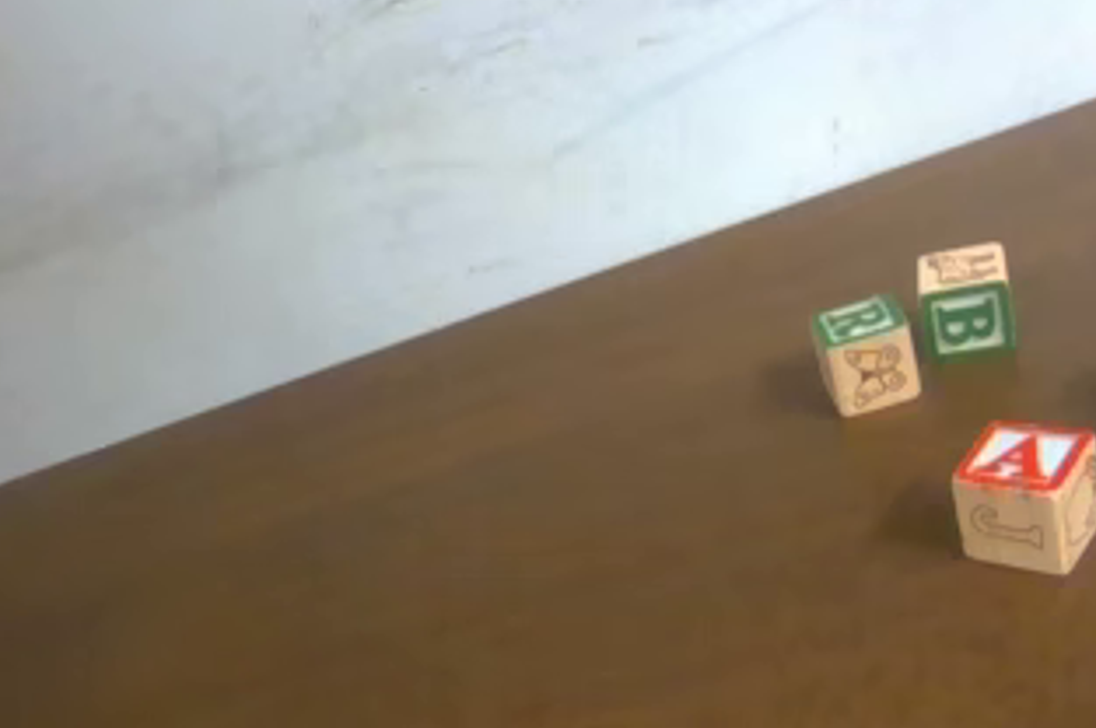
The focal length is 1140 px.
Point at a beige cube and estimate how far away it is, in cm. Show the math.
Location: (1027, 477)
Edges: (1029, 425), (1029, 568)
Size in pixels = 568 − 425 = 143 px
Actual size ≈ 4.1 cm
Depth = focal length × actual size / size in pixels = 1140 × 4.1 / 143 = 32.7 cm
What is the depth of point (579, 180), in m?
0.590
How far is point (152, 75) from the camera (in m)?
0.563
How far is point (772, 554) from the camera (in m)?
0.374
